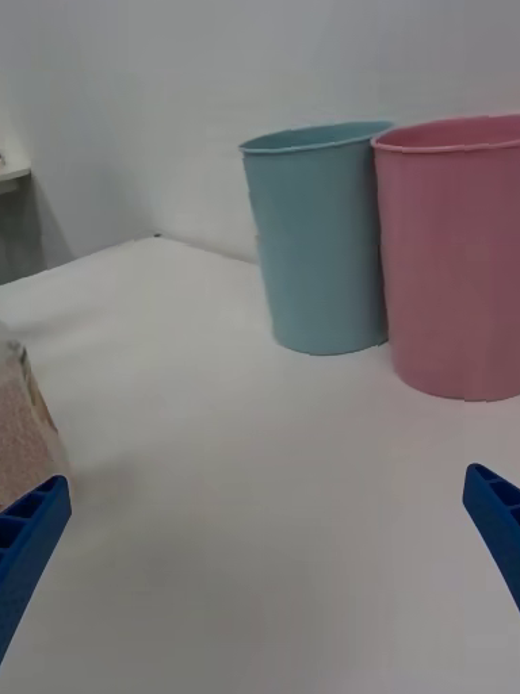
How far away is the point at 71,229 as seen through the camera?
155.5 cm

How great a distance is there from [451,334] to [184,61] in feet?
2.106

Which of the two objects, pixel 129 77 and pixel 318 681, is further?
pixel 129 77

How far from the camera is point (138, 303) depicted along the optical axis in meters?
0.799

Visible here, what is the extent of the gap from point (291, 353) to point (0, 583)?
0.505 metres

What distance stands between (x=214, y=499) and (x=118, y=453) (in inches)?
4.56

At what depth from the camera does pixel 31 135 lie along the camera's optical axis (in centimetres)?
149.0

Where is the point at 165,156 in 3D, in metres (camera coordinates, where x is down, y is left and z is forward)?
(-0.356, 0.175, 0.983)

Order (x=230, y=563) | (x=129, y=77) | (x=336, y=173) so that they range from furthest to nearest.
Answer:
1. (x=129, y=77)
2. (x=336, y=173)
3. (x=230, y=563)

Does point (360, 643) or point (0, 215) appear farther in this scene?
point (0, 215)

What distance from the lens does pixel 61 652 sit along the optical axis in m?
0.315

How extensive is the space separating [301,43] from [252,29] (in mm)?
93

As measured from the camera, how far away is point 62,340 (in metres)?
0.716

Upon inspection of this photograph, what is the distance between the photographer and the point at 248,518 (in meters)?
0.388

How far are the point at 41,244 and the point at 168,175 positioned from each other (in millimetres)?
1042

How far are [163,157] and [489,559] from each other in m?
0.883

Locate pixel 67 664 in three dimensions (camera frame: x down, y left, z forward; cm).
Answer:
(18.3, 11.1, 30.7)

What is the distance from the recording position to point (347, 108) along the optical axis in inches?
24.53

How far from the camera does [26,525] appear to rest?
0.117 metres

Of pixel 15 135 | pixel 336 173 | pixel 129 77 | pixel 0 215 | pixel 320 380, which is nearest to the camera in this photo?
pixel 336 173

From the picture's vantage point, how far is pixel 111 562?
37.0 cm

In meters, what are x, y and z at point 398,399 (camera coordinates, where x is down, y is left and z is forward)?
(0.048, -0.128, 0.490)

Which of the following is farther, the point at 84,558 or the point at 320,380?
the point at 320,380
